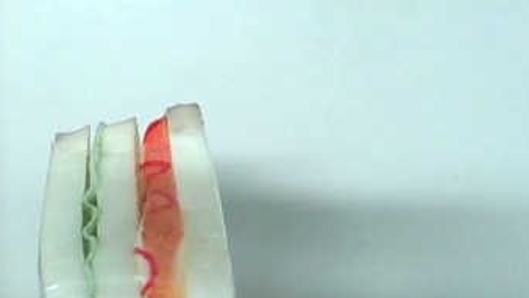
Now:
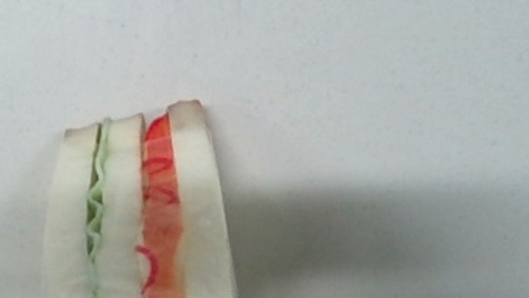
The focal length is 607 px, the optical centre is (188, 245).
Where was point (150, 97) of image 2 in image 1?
[332, 93]
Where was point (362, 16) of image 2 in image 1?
[470, 59]
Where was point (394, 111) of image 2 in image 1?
[479, 120]
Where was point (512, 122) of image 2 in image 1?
out of view
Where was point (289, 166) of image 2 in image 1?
[409, 146]
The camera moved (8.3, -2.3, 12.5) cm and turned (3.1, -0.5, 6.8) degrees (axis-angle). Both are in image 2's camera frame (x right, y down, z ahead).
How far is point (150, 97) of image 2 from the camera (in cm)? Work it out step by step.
In image 1: (332, 93)
Lens distortion: small
With the camera's turn undone = (332, 93) rotated by (-3.1, 0.5, -6.8) degrees = (319, 111)
Parallax in x = 319 - 150 = 169 px
Pixels from centre = 319 - 188 = 131 px
Depth = (focal length * move right - pixels from centre * move ahead) / parallax = (607 * 8.3 - 131 * 12.5) / 169 = (5038.1 - 1637.5) / 169 = 3400.6 / 169 = 20.1 cm
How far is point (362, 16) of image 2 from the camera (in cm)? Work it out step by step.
In image 1: (470, 59)
Lens distortion: small
With the camera's turn undone = (470, 59) rotated by (-3.1, 0.5, -6.8) degrees = (450, 62)
Parallax in x = 450 - 362 = 88 px
Pixels from centre = 450 - 188 = 262 px
Depth = (focal length * move right - pixels from centre * move ahead) / parallax = (607 * 8.3 - 262 * 12.5) / 88 = (5038.1 - 3275) / 88 = 1763.1 / 88 = 20.0 cm
